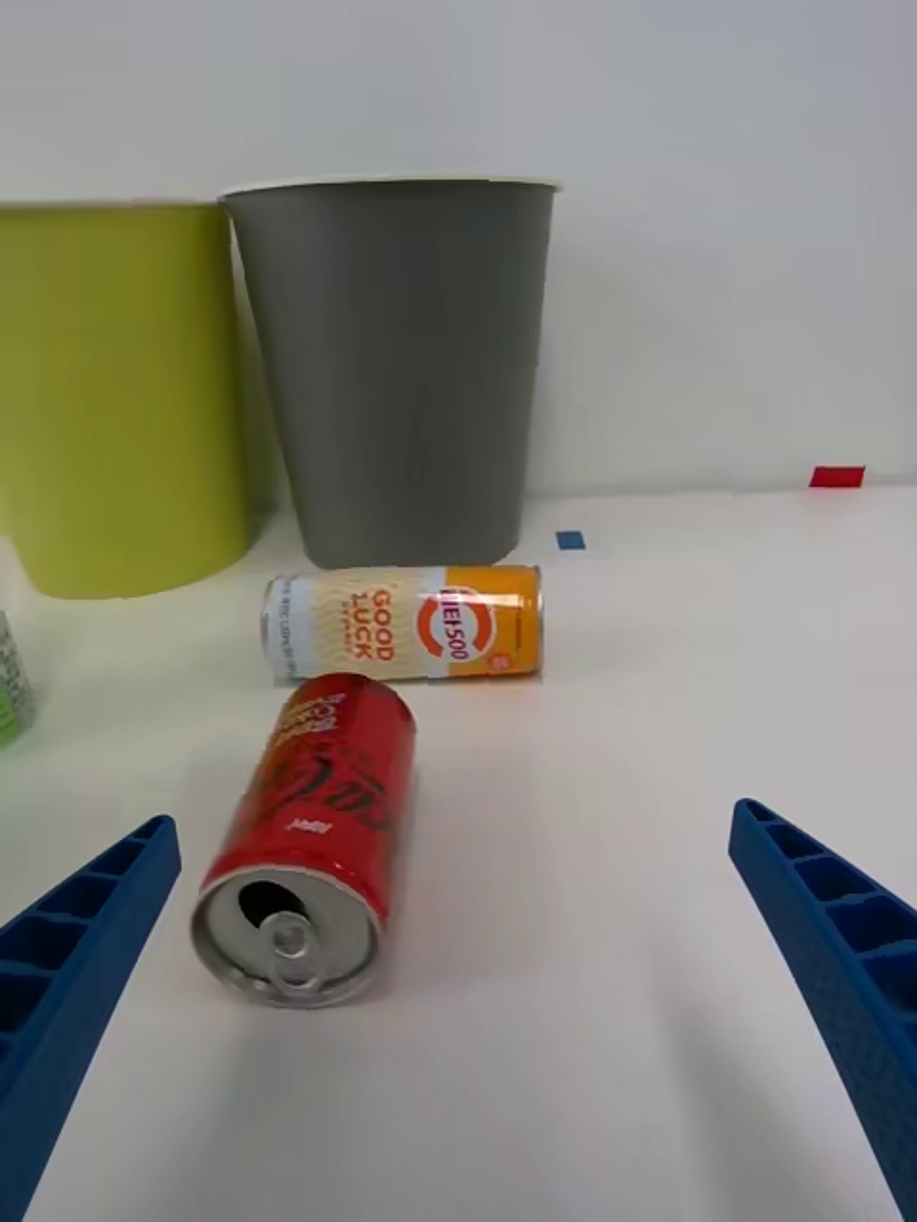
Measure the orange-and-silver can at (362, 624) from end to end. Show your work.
True size ≈ 13.0 cm
Opposite edges: (262, 627), (541, 620)
Apparent size = √((541 - 262)² + (627 - 620)²) = 279 px
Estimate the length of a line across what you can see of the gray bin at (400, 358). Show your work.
True size ≈ 16.8 cm
Opposite edges: (266, 373), (533, 373)
Apparent size = 533 - 266 = 267 px
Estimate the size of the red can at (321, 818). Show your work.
True size ≈ 10.8 cm
Opposite edges: (265, 1001), (365, 678)
Apparent size = √((365 - 265)² + (1001 - 678)²) = 338 px
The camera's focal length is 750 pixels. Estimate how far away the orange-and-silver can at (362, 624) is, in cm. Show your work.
Distance = focal length · true size / apparent size = 750 · 13.0 / 279 = 34.9 cm
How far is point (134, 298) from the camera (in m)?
0.412
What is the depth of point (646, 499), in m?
0.630
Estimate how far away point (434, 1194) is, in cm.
16.8
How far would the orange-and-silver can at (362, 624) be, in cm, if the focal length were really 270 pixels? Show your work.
Distance = focal length · true size / apparent size = 270 · 13.0 / 279 = 12.6 cm
